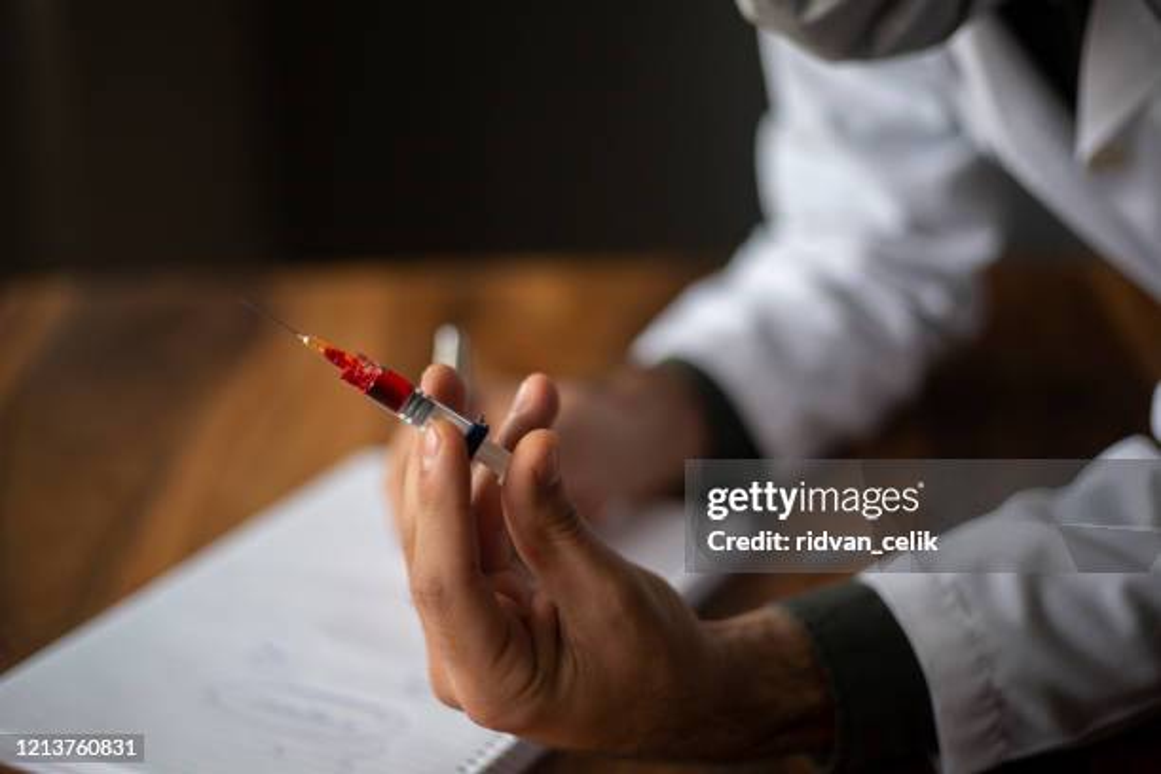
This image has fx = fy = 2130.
- Hey, which is nearer the camera, the dark shirt cuff at 867,678 or pixel 871,439? Reply in plain English.
- The dark shirt cuff at 867,678 sits closer.
- Is the camera more than 120 cm away from the syringe at 403,397? Yes or no?
- no
- From the camera, how far is the syringe needle (centimetres)? A rough figure will do. Reply in plain English.
- It's roughly 68 cm from the lens.
- Tell me the distance between the camera and pixel 160,638. Report lengths in centimetres. A rough figure will do. Reply in plain English.
- Roughly 79 cm.
- Where along the depth axis is pixel 1116,651, counting from the camera (centimetres)? A rough figure will do. Reply in plain English.
- It's 71 cm away.
- How far is the dark shirt cuff at 867,678 to the syringe at 403,397 (centimetres)? A rough figure will do. Reply in plain English.
- About 18 cm apart.
